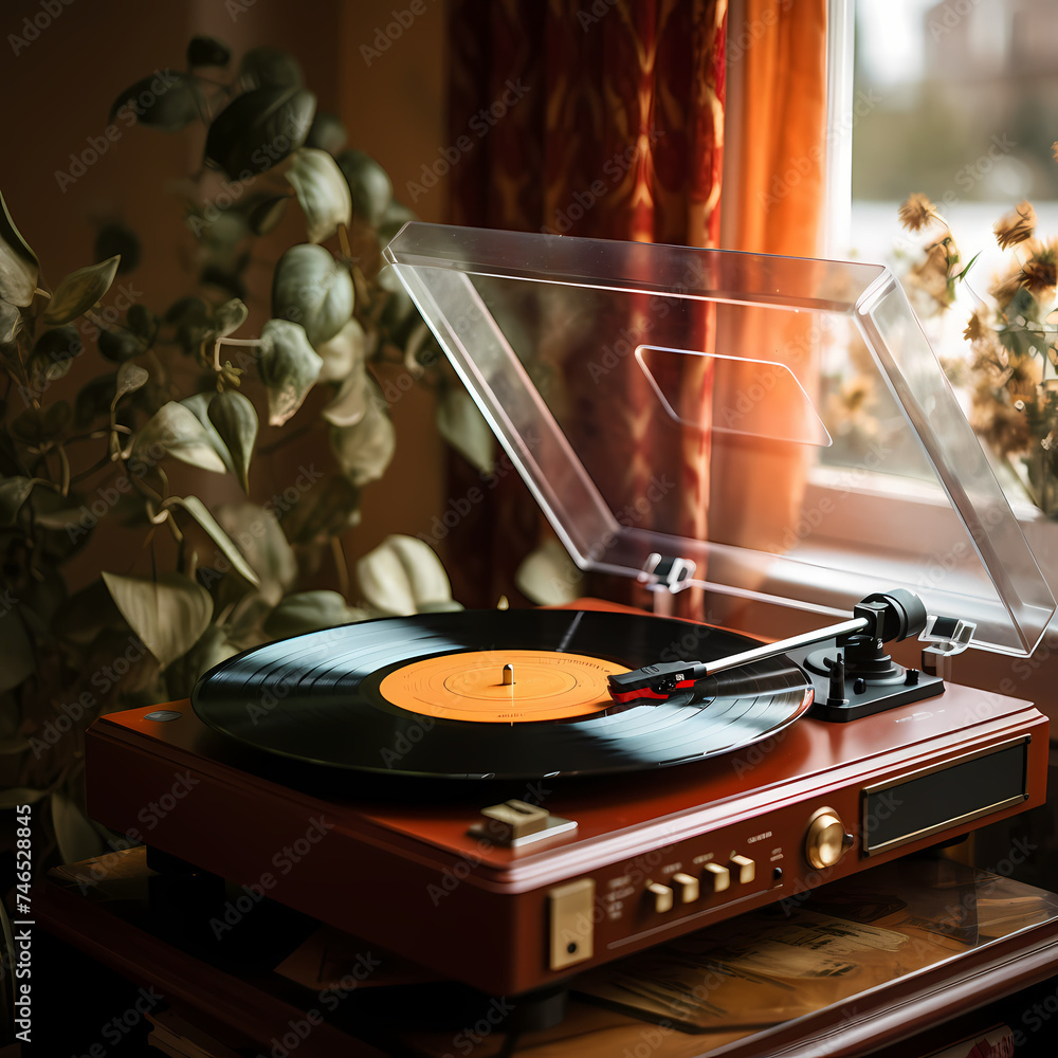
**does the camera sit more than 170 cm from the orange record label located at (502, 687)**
no

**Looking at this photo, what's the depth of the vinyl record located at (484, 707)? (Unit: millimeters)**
916

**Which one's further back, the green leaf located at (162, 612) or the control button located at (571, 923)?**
green leaf

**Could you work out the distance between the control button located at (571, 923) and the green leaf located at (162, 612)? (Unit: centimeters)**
44.7

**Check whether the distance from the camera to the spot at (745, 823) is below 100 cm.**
yes

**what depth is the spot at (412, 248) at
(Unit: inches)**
39.8

